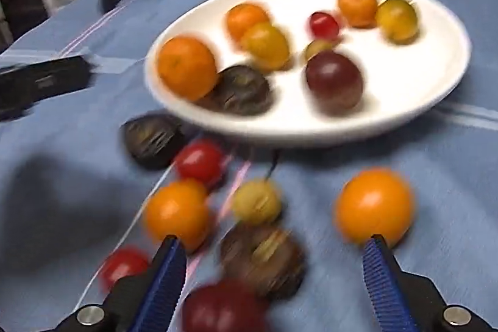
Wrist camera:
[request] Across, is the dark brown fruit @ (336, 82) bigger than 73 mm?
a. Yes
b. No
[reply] b
